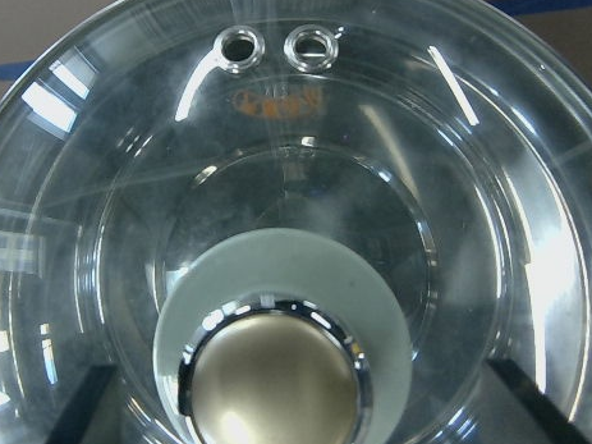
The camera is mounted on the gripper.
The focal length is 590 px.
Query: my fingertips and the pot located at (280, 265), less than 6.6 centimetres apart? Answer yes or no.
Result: yes
